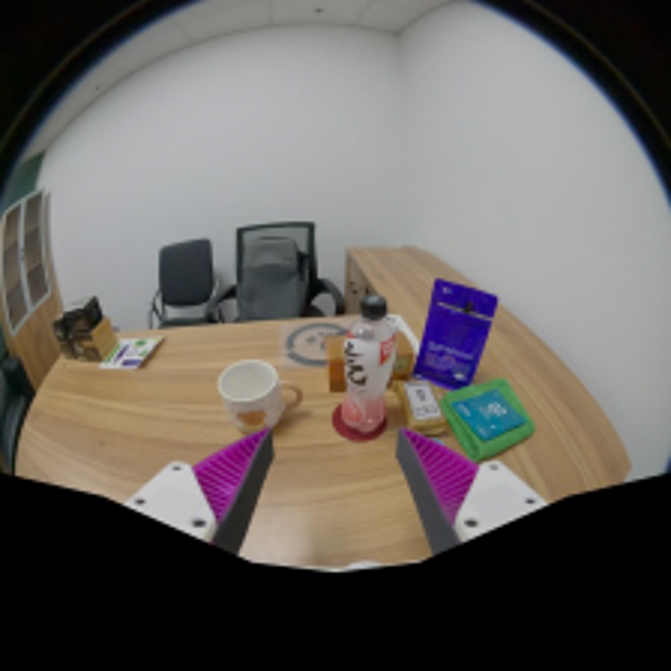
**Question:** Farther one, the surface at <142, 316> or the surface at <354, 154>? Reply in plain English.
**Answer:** The more distant is the surface at <142, 316>.

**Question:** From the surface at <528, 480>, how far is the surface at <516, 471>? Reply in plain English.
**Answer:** ~3 cm

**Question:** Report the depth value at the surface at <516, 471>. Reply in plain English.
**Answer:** It's about 29 cm away.

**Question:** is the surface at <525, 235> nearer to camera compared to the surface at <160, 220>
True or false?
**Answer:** True.

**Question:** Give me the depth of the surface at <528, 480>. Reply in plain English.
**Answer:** 27 cm.

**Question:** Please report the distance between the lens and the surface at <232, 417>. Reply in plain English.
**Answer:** Its depth is about 35 cm.

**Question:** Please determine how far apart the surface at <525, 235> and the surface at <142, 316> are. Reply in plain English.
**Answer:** About 244 cm.

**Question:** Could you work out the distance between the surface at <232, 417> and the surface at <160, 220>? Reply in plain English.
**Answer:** That's roughly 172 cm.

